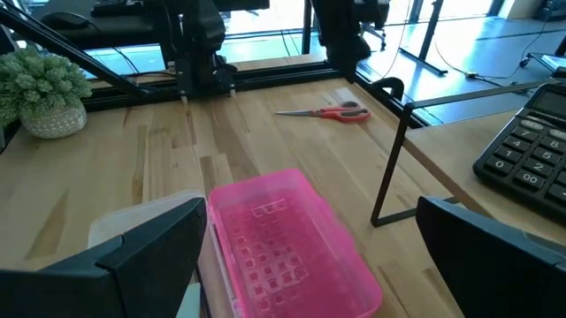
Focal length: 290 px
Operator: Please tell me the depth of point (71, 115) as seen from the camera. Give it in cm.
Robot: 50.7 cm
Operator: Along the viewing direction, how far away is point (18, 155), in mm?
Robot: 480 mm
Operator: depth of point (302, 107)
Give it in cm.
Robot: 63.0 cm
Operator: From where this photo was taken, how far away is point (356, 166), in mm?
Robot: 477 mm
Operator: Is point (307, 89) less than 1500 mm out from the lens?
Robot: yes
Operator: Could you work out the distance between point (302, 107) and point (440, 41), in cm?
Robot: 374.2 cm
